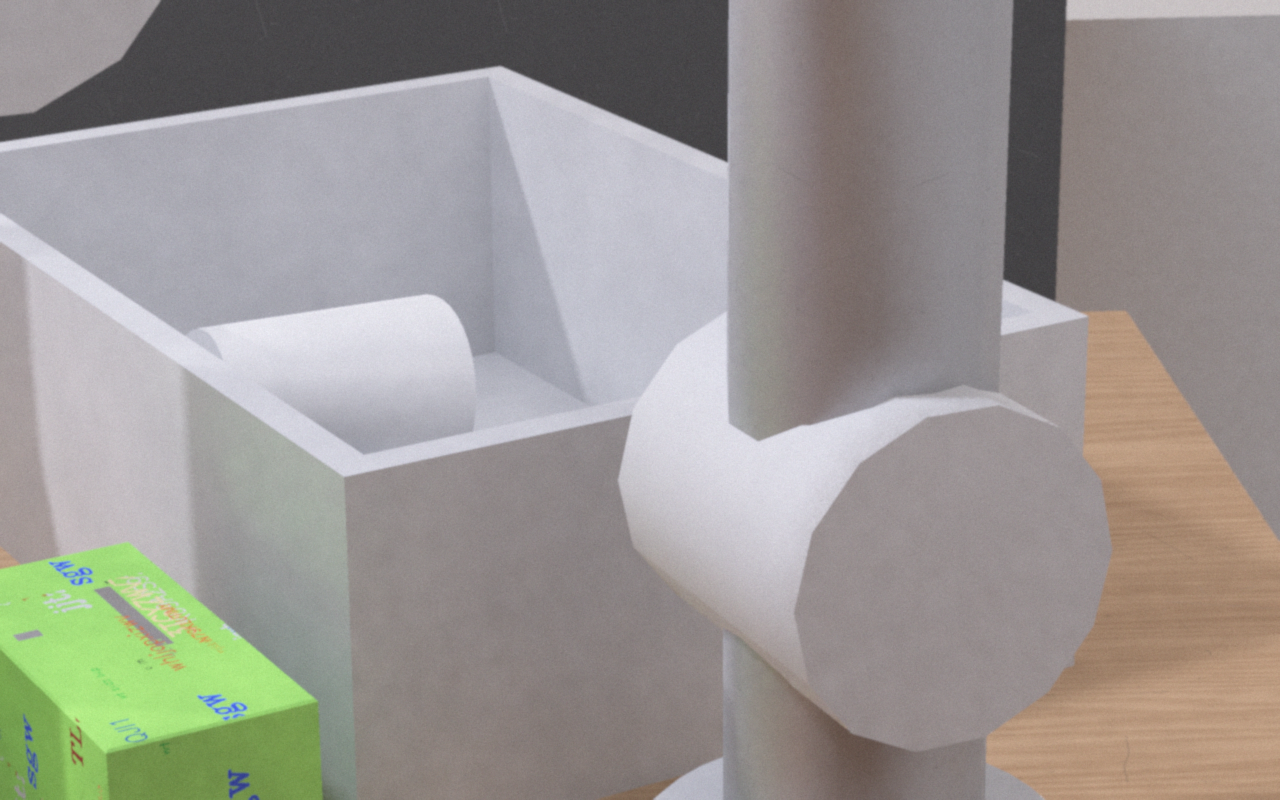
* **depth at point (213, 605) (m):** 1.01
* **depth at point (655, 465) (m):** 0.87
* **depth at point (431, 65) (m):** 1.58
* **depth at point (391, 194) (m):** 1.32
